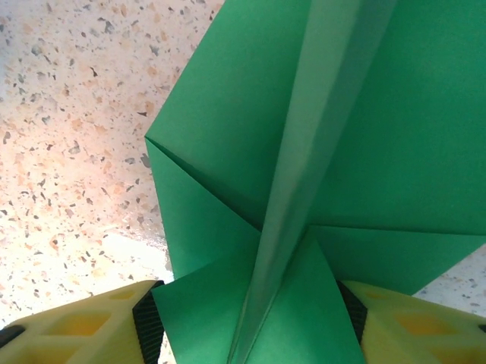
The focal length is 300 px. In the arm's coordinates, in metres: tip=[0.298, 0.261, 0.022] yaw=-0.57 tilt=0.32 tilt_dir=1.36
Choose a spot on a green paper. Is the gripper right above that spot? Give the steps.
Green paper: at (364, 136)
Where the gripper would land: (248, 295)
Error right in the picture: about 0.035 m
Error up in the picture: about 0.049 m
Picture right, in the arm's axes = (cos(yaw), sin(yaw)) = (cos(-0.57), sin(-0.57)) = (0.842, -0.540)
Picture up, in the arm's axes = (-sin(yaw), cos(yaw)) = (0.540, 0.842)
Move = error right * picture right + error up * picture up = 0.035 * (0.842, -0.540) + 0.049 * (0.540, 0.842) = (0.056, 0.022) m
Target = tip + move = (0.298, 0.261) + (0.056, 0.022) = (0.354, 0.283) m
Length of the move = sqrt(0.056^2 + 0.022^2) = 0.060 m
Lined up (within 0.02 m)? 0.060 >= 0.02, so no
